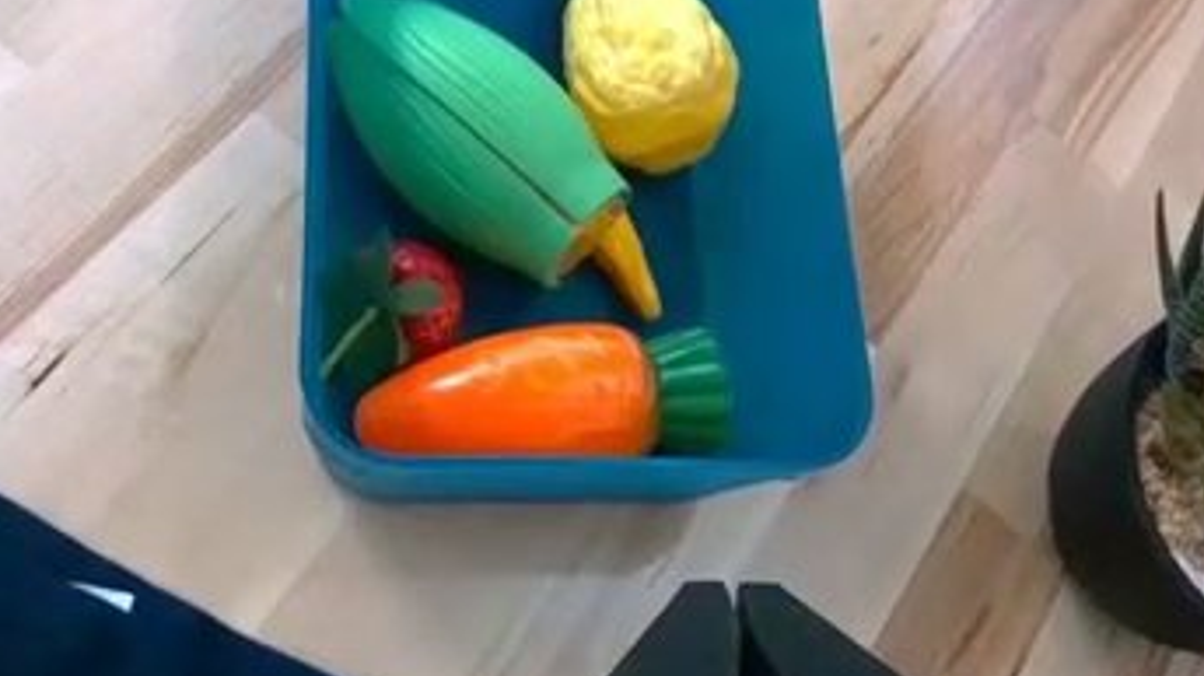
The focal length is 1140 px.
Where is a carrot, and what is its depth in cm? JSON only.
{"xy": [558, 387], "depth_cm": 26.4}
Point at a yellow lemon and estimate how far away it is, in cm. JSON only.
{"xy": [652, 68], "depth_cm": 28.7}
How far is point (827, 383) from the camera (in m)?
0.267
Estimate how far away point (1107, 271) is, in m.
0.387
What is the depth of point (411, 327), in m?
0.265
